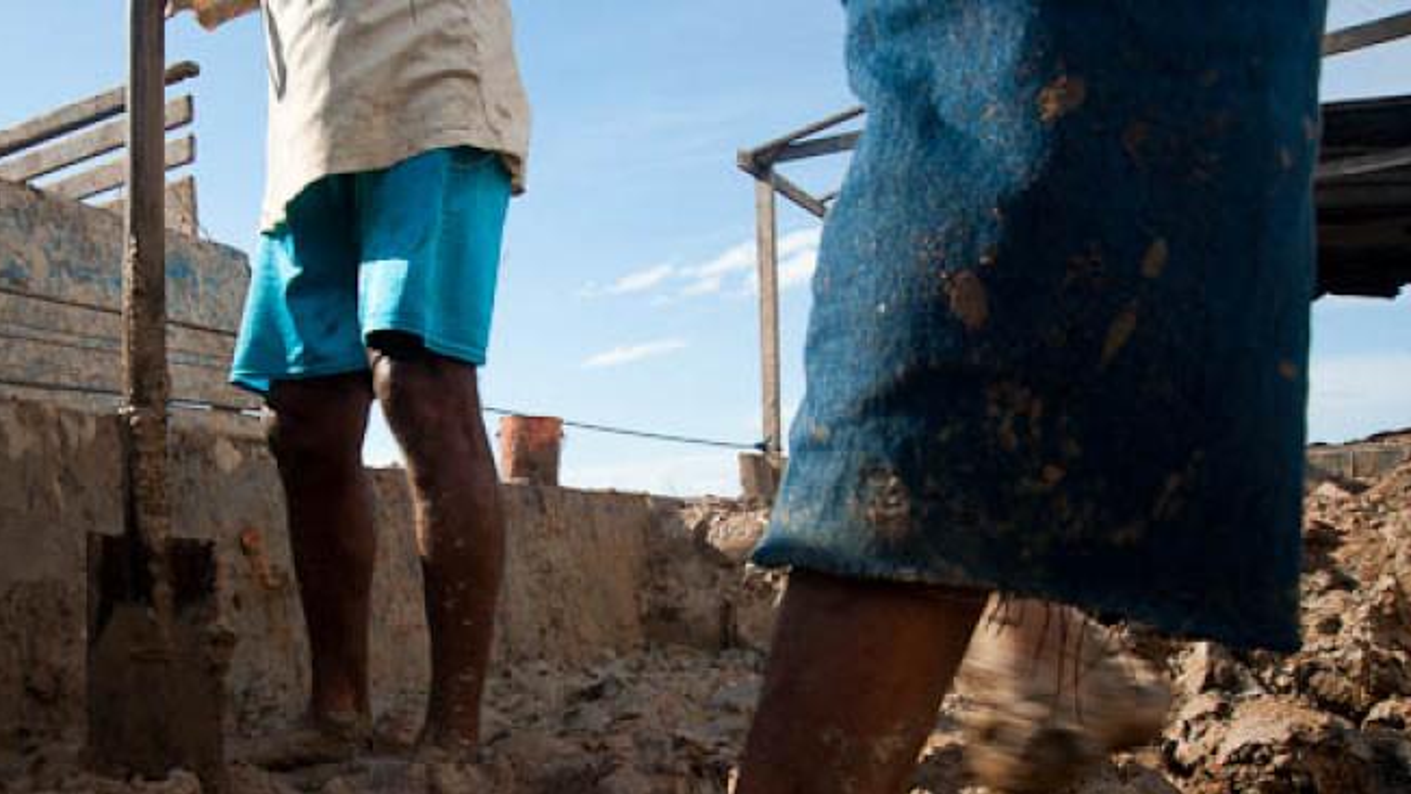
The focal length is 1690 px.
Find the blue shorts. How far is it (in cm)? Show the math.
Pixel: (378, 267)
Edge pixels: (235, 352), (510, 189)
Apparent size = sqrt((510 - 235)^2 + (352 - 189)^2) = 320 px
Real size: about 46.0 cm
Distance = focal length * real size / apparent size = 1690 * 46.0 / 320 = 242.9 cm
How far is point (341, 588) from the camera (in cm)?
257.8
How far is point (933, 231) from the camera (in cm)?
146.6
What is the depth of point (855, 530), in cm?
146.5
